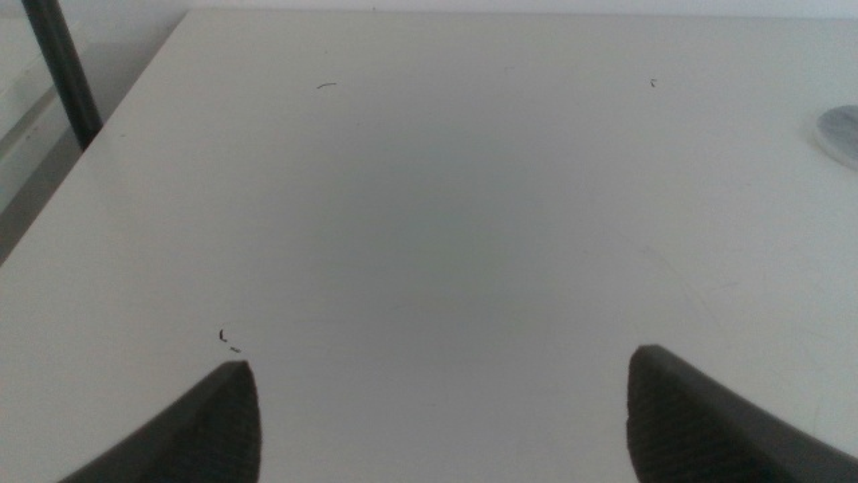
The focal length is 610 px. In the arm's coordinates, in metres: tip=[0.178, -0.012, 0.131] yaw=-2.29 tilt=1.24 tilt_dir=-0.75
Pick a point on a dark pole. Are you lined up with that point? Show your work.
Dark pole: at (60, 74)
Where the gripper would land, going straight down: below the image
Offset right in the image ≈ -0.224 m
Offset up in the image ≈ 0.286 m
Image right, in the arm's axes = (cos(yaw), sin(yaw)) = (cos(-2.29), sin(-2.29)) = (-0.659, -0.752)
Image up, in the arm's axes = (-sin(yaw), cos(yaw)) = (0.752, -0.659)
Move = offset right · image right + offset up · image up = -0.224 · (-0.659, -0.752) + 0.286 · (0.752, -0.659) = (0.363, -0.020) m
Goal = tip + move = (0.178, -0.012) + (0.363, -0.020) = (0.541, -0.032) m
Distance to move = √(0.363² + (-0.020)²) = 0.364 m
Lined up (within 0.02 m)? 0.364 ≥ 0.02, so no
